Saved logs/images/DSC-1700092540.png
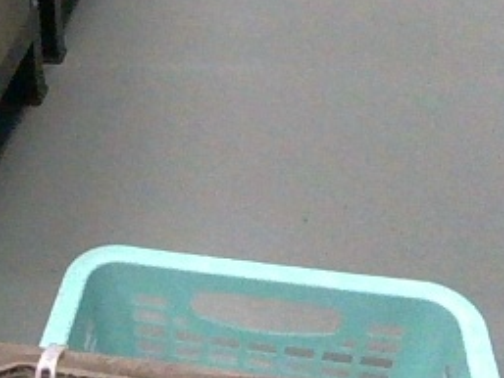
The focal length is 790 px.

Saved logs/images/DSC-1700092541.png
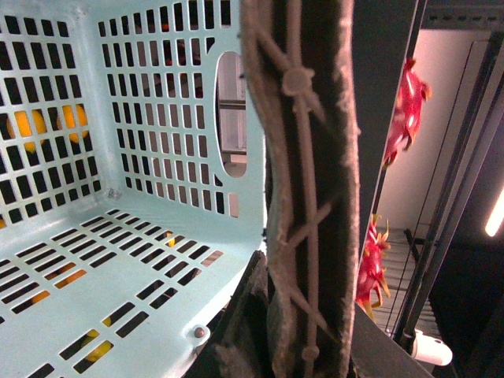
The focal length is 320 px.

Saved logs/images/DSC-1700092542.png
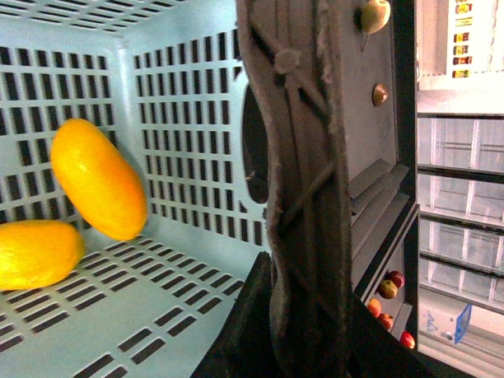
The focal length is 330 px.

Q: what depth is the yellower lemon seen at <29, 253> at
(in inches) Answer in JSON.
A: {"value_in": 10.0}
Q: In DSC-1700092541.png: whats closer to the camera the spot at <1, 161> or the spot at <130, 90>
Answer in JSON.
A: {"value": "spot at <1, 161>"}
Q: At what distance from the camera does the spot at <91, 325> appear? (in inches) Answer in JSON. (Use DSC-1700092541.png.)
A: {"value_in": 8.9}
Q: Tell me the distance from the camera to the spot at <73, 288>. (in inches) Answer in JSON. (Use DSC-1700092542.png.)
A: {"value_in": 10.4}
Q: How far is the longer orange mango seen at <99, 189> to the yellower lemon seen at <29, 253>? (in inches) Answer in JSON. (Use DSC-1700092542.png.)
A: {"value_in": 2.8}
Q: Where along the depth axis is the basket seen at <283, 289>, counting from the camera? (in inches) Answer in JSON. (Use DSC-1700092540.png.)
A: {"value_in": 22.2}
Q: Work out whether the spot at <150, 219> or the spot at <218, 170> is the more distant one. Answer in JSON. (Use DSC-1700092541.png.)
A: {"value": "spot at <150, 219>"}
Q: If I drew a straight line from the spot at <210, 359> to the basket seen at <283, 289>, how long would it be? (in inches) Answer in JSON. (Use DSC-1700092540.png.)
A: {"value_in": 3.5}
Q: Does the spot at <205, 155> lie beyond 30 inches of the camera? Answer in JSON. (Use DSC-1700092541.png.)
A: {"value": false}
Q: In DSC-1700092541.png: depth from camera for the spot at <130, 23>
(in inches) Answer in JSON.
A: {"value_in": 11.2}
